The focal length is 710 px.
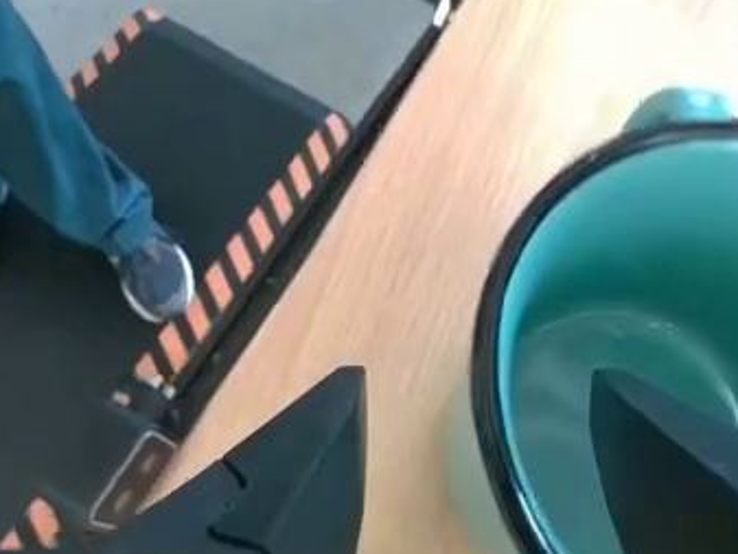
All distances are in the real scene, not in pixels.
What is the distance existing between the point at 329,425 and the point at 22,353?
1211mm

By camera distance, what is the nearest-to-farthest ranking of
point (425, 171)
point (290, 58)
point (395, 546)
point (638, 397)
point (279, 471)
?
point (279, 471)
point (638, 397)
point (395, 546)
point (425, 171)
point (290, 58)

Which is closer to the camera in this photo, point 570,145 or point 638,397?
point 638,397

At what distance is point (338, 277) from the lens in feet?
0.775

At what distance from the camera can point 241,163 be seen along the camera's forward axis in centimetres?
125.5

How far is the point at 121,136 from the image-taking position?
1.272 m

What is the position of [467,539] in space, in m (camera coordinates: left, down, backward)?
(-0.029, 0.077, -0.207)

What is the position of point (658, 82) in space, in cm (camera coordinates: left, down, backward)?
(-11.4, -7.7, -27.0)

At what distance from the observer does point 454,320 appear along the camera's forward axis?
0.771ft

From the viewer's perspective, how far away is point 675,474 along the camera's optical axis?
3.08 inches

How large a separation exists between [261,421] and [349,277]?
0.054m

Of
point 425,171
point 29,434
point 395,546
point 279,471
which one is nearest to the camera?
point 279,471

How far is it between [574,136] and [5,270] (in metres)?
1.170

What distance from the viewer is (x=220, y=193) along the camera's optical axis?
4.053 ft

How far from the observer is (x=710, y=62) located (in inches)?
10.87

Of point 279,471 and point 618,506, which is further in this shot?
point 618,506

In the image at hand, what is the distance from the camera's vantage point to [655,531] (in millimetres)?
83

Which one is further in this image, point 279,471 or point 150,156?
point 150,156

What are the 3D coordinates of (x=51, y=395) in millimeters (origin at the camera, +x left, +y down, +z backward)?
(485, 182, -1134)

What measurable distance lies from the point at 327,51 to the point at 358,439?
4.616 ft

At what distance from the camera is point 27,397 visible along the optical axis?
44.64 inches

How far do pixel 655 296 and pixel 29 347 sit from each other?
1159 mm

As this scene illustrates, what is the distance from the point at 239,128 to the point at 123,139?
0.651 ft
